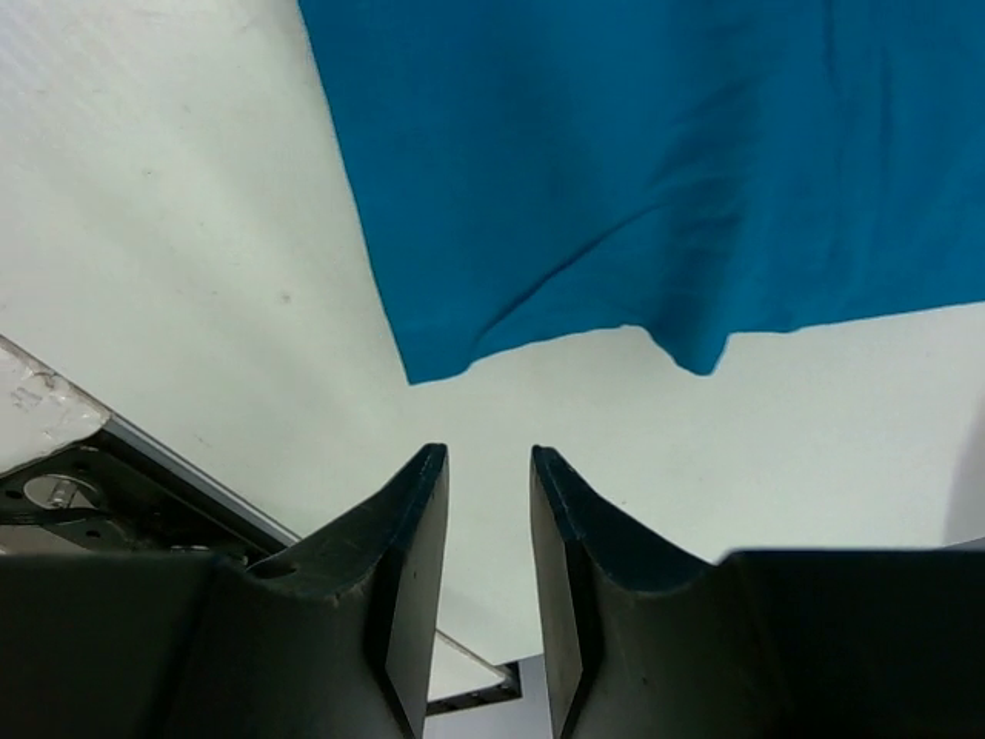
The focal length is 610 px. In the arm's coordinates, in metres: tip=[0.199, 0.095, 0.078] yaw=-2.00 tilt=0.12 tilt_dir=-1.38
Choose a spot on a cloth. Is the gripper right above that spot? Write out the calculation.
Cloth: pixel (688, 170)
Spot straight below the gripper: (466, 272)
Error right in the picture ≈ 0.067 m
Error up in the picture ≈ 0.033 m
Picture right, in the arm's axes = (cos(yaw), sin(yaw)) = (cos(-2.00), sin(-2.00)) = (-0.416, -0.909)
Picture up, in the arm's axes = (-sin(yaw), cos(yaw)) = (0.909, -0.416)
Move = error right * picture right + error up * picture up = 0.067 * (-0.416, -0.909) + 0.033 * (0.909, -0.416) = (0.002, -0.075) m
New position = tip + move = (0.199, 0.095) + (0.002, -0.075) = (0.201, 0.020) m
Distance to move = sqrt(0.002^2 + (-0.075)^2) = 0.075 m
Lined up (within 0.02 m)? 0.075 >= 0.02, so no
